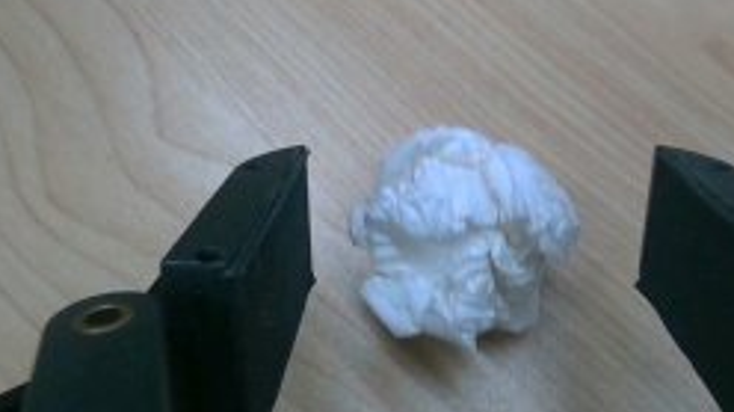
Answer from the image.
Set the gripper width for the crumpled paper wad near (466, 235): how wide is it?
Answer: about 3.2 centimetres
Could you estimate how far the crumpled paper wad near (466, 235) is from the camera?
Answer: about 9.9 centimetres
